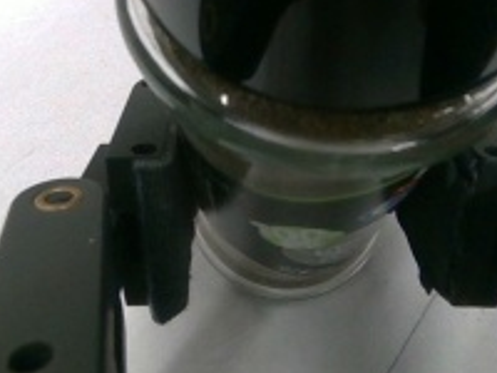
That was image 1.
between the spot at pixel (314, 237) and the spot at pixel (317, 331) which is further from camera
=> The spot at pixel (317, 331).
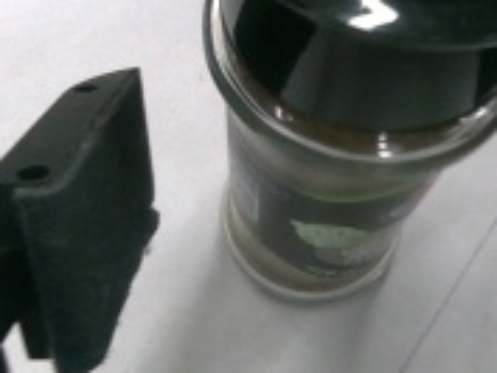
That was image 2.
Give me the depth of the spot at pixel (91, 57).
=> 16.5 cm.
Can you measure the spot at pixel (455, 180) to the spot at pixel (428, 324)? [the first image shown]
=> 6.1 cm.
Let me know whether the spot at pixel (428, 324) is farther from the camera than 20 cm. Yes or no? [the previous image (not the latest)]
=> No.
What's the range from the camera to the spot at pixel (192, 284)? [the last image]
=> 14.1 cm.
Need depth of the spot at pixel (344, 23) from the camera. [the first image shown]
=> 3.2 cm.
